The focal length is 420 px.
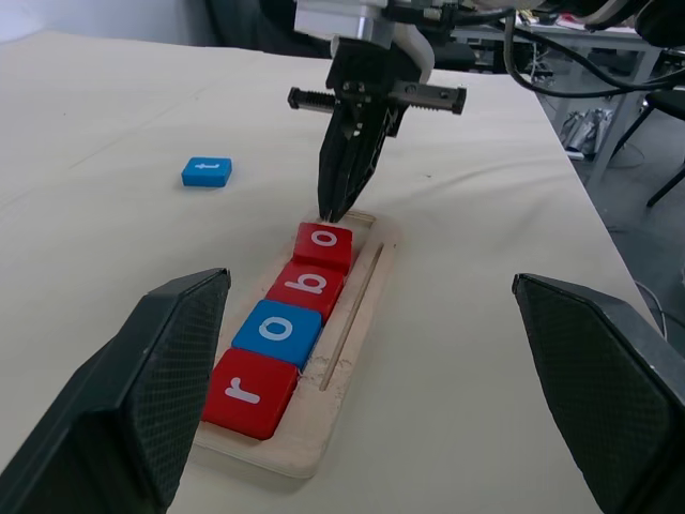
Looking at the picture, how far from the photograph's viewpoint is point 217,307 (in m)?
0.098

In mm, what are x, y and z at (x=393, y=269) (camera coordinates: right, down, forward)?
(29, 5, 235)

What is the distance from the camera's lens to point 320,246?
22.1 cm

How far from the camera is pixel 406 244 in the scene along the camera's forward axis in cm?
25.2

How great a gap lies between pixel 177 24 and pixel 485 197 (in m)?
1.050

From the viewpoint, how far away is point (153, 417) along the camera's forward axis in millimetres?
61

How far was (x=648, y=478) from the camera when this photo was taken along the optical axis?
2.38 inches

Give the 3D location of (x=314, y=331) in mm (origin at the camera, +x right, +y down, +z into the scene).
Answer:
(-11, 30, 177)

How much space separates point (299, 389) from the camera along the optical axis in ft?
0.517

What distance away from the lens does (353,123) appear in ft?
0.783

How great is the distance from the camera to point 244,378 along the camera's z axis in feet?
0.505

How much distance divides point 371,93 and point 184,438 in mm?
205

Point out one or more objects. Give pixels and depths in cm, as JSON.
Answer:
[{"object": "wooden tray", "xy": [360, 322], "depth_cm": 18.9}]

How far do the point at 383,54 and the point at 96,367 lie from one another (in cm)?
21.7

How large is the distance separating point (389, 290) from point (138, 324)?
164 millimetres

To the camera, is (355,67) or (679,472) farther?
(355,67)

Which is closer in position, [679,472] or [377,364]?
[679,472]

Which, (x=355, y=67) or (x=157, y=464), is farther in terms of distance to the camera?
(x=355, y=67)
